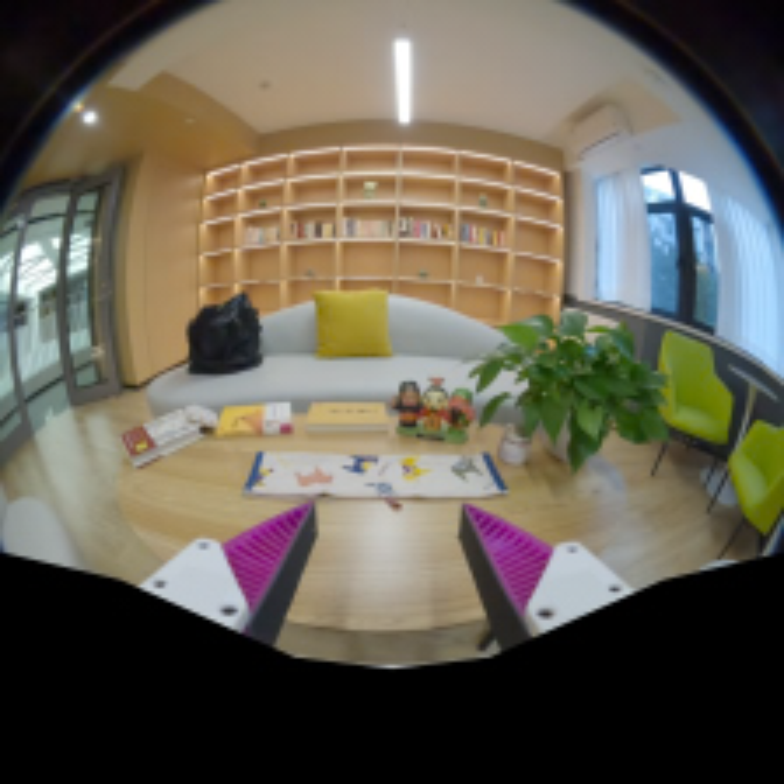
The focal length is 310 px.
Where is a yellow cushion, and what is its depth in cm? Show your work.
Pixel: (351, 323)
Edge pixels: (316, 323), (386, 323)
Size in the image = 386 - 316 = 70 px
Physical size ≈ 37.2 cm
Distance = focal length * physical size / size in the image = 310 * 37.2 / 70 = 164.7 cm
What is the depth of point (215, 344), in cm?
117.8
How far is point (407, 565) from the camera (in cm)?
37.9
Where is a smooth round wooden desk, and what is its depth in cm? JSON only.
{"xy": [369, 554], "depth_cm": 39.6}
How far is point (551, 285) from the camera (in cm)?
286.4
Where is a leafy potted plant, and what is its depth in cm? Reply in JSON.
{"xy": [572, 379], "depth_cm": 49.2}
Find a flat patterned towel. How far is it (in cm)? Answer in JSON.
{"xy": [369, 474], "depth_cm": 57.8}
